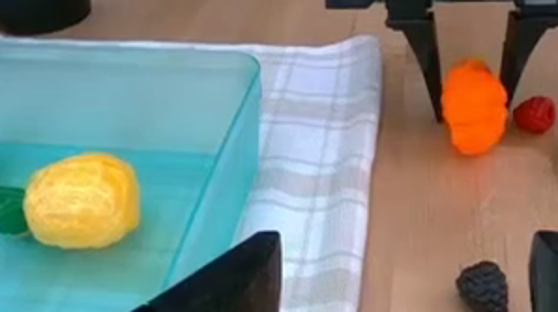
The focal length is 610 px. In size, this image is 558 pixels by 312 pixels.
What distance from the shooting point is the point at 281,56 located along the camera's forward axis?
0.47 metres

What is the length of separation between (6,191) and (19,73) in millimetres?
88

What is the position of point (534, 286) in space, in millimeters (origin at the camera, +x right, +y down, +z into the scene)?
(43, 22, 98)

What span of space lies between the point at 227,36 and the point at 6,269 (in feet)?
0.88

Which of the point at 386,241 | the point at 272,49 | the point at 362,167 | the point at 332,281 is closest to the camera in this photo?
the point at 332,281

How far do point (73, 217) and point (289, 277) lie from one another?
10.5 cm

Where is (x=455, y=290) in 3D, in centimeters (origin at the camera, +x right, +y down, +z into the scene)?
(8.6, 6.6, 28.7)

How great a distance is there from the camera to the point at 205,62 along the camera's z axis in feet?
1.15

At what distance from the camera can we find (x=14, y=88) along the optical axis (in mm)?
389

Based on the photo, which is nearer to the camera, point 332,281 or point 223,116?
point 332,281

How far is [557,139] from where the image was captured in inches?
14.74

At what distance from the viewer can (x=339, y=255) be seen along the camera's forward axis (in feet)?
0.98

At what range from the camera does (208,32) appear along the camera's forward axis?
522mm

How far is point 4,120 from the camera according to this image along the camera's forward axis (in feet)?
1.32

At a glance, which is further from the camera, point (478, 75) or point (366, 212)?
point (478, 75)

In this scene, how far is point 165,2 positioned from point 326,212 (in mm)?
327

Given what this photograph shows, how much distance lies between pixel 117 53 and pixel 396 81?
196mm

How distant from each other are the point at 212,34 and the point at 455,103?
0.791ft

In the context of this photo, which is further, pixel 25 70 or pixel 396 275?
pixel 25 70

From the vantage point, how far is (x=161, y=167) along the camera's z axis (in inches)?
14.74

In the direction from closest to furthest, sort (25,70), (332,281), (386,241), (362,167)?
(332,281)
(386,241)
(362,167)
(25,70)

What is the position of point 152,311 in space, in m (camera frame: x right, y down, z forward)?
(-0.015, 0.019, 0.077)

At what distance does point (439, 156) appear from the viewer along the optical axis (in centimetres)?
36.9
